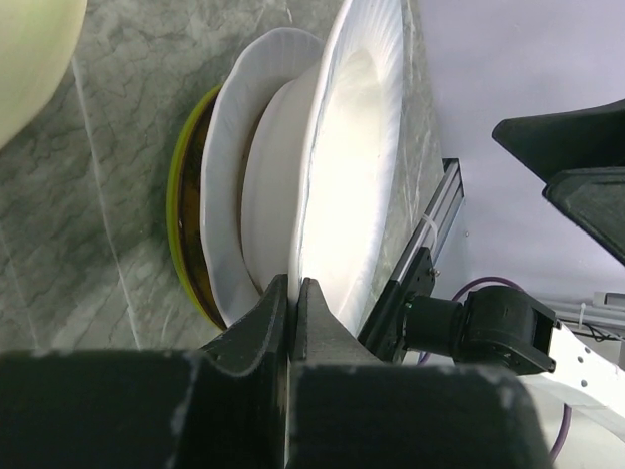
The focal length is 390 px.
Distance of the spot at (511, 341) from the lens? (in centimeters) ~35.8 centimeters
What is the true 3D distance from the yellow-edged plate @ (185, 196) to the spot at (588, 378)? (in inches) ~16.0 inches
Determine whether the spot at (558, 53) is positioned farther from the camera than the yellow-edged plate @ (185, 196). yes
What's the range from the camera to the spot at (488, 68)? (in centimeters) ~51.6 centimeters
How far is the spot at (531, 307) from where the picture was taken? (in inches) ~15.1 inches
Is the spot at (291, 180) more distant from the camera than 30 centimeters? no
